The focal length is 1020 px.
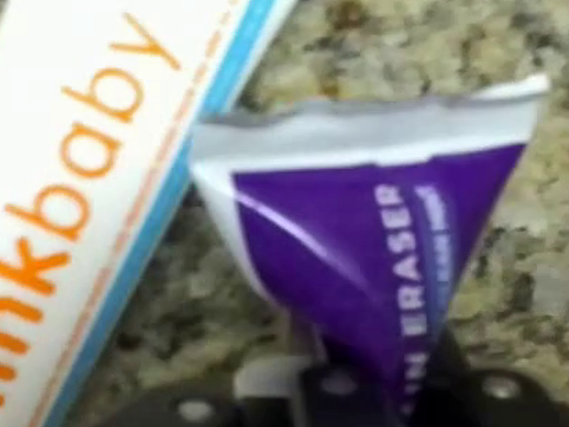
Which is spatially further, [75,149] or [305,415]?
[75,149]

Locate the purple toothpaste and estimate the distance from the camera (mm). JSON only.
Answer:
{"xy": [363, 243], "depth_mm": 132}

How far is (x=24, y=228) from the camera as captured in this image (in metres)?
0.17

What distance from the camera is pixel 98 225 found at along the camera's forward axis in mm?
171

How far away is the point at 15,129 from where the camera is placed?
16.9cm

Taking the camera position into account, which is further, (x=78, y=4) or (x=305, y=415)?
(x=78, y=4)

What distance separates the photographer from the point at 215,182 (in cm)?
13.1

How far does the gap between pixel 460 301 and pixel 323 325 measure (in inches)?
3.22

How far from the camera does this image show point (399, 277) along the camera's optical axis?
13.3cm

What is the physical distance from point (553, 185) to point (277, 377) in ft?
0.30

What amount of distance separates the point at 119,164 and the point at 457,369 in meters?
0.07

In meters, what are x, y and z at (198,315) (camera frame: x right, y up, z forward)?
(-0.017, -0.020, 0.199)

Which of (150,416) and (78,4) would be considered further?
(78,4)

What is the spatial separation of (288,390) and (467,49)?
0.09 m

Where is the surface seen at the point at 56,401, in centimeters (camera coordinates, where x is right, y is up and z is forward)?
(-4.0, -3.3, 17.5)

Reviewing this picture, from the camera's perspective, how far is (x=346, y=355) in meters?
0.14

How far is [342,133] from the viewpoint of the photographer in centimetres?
13.4

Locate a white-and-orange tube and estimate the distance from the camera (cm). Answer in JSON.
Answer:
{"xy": [44, 182], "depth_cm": 16.9}

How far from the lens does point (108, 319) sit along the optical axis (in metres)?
0.18
